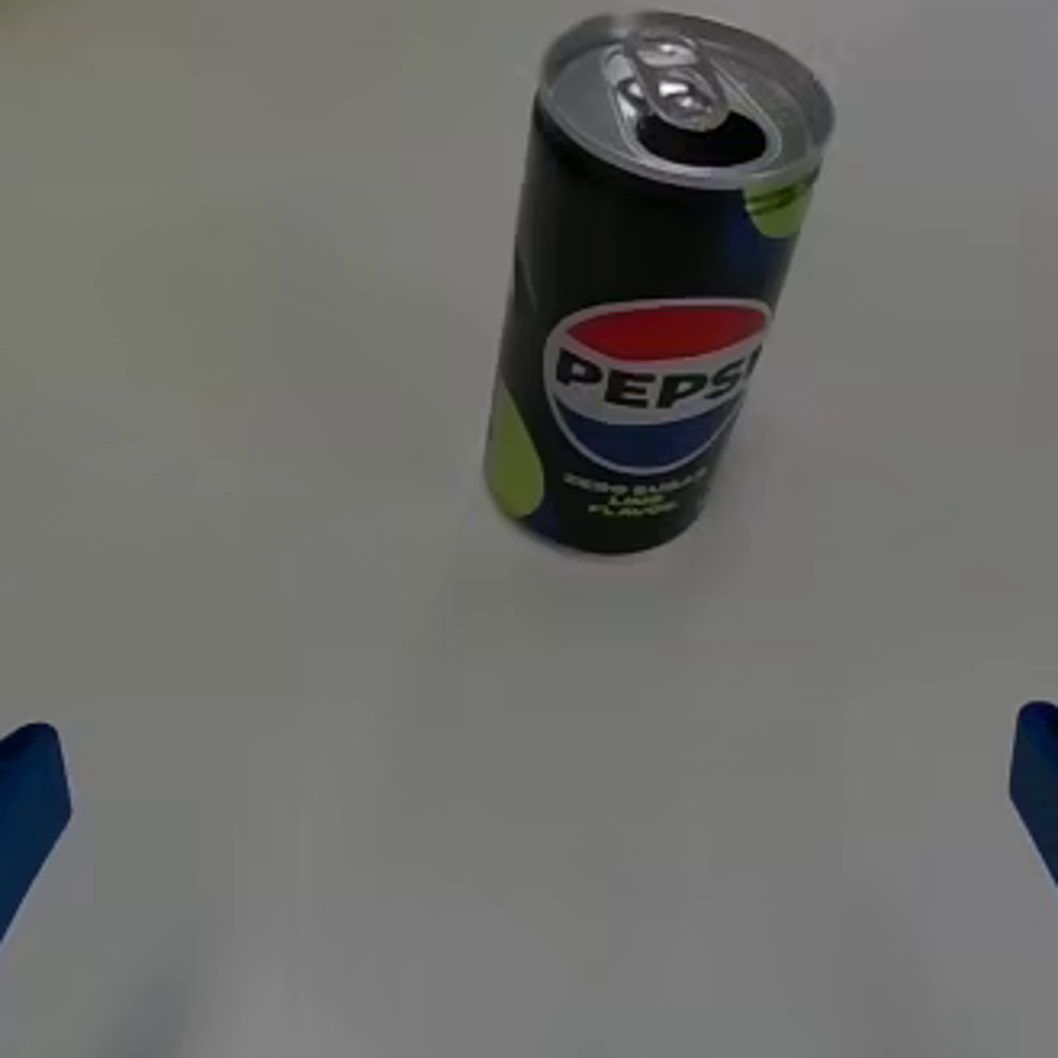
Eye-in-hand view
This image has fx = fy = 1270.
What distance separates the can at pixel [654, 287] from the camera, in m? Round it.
0.22 metres
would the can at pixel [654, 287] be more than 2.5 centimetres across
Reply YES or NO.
YES
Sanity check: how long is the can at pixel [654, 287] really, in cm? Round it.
11 centimetres
